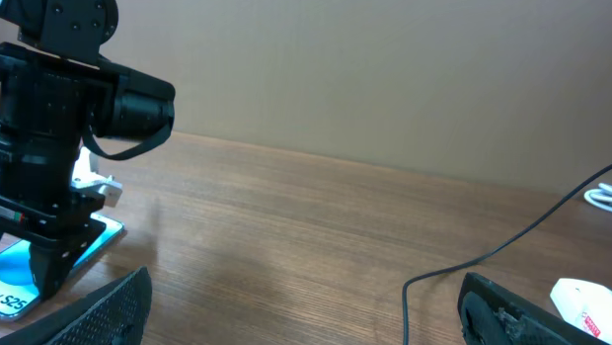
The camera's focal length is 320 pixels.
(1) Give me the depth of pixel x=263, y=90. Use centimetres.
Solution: 62.2 centimetres
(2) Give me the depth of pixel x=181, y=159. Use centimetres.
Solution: 58.8 centimetres
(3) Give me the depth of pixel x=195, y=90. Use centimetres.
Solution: 66.4 centimetres
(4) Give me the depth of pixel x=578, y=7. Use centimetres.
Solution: 43.8 centimetres
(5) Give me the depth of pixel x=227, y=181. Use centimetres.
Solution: 52.4 centimetres
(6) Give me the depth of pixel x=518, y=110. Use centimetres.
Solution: 51.4 centimetres
